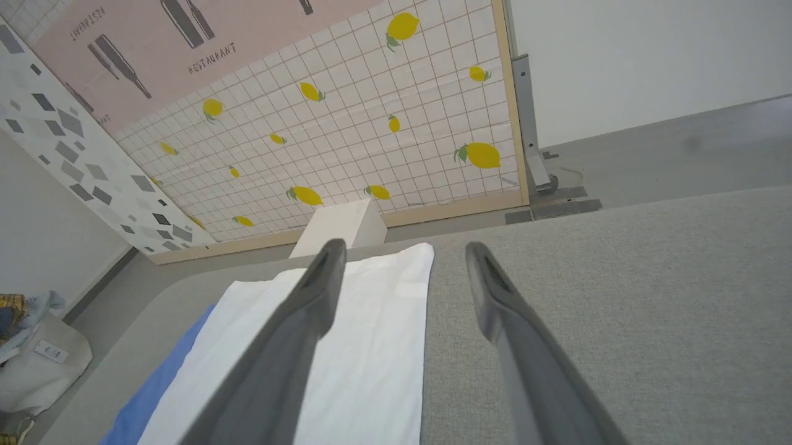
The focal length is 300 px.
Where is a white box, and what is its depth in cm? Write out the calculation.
Pixel: (350, 221)
Edges: (302, 233), (382, 220)
Size in pixels = √((382 − 302)² + (233 − 220)²) = 81 px
Actual size ≈ 26.8 cm
Distance from the camera = focal length × actual size / size in pixels = 300 × 26.8 / 81 = 99.3 cm
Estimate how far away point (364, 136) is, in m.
0.872
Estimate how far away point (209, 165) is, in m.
1.058
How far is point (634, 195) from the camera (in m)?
0.797
